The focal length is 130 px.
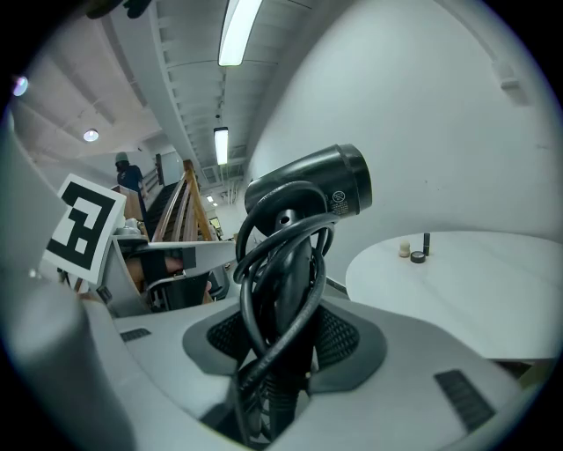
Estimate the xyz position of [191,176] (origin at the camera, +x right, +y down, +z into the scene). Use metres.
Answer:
(-1.752, -0.972, 2.199)

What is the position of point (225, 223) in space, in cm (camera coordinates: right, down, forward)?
(-184.8, -11.7, 417.5)

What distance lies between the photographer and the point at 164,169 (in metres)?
2.700

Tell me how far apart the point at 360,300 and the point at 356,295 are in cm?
2.3

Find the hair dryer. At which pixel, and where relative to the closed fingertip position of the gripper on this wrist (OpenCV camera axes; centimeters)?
[312, 199], offset (3.2, -7.6, 0.0)

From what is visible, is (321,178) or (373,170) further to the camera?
(373,170)

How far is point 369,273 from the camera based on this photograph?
1.251 feet

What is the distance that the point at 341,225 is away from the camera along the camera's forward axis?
3.478 ft

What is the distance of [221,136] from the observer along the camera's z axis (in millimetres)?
1769

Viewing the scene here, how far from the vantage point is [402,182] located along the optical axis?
54.3 centimetres

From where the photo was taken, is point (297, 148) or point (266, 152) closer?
point (297, 148)

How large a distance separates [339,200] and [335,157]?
38mm

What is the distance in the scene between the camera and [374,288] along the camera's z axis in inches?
12.25

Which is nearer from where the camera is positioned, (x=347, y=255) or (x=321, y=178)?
(x=321, y=178)

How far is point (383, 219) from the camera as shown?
70.9cm

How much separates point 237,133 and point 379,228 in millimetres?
2954

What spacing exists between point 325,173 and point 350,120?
954mm

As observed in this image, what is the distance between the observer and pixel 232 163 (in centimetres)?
323.9
